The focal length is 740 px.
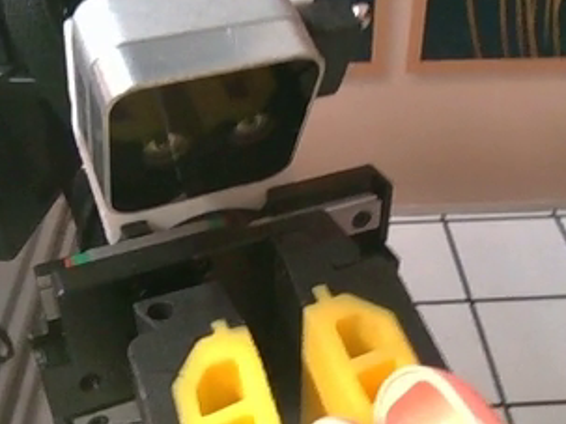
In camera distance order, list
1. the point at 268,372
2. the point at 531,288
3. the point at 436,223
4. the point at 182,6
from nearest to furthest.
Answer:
the point at 182,6 → the point at 268,372 → the point at 531,288 → the point at 436,223

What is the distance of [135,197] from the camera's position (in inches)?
5.87

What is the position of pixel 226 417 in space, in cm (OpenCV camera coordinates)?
(-1.1, 4.1, 14.7)

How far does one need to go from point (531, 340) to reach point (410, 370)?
1.426 feet

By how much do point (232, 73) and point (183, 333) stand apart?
0.199ft

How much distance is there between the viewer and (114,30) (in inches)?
4.93

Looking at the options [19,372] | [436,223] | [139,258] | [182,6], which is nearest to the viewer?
[182,6]

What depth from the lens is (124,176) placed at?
14.1 centimetres

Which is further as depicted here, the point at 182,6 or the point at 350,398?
the point at 350,398

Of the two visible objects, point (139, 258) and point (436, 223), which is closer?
point (139, 258)

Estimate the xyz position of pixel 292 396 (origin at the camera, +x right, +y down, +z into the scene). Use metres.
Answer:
(0.002, 0.047, 0.187)

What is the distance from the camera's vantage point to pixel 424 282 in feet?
1.924

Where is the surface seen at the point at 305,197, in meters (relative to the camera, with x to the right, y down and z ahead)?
(0.006, -0.004, 0.197)

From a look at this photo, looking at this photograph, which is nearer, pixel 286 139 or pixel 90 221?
pixel 286 139

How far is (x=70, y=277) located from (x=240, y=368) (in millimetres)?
48

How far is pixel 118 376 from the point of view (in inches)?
7.47

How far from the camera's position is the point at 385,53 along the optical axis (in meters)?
0.645

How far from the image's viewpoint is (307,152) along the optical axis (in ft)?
2.298

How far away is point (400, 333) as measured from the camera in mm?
164

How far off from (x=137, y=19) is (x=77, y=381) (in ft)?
0.331

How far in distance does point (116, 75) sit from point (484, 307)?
48.9 centimetres

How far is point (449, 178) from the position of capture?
0.723 m

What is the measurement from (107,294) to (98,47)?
7.1 centimetres
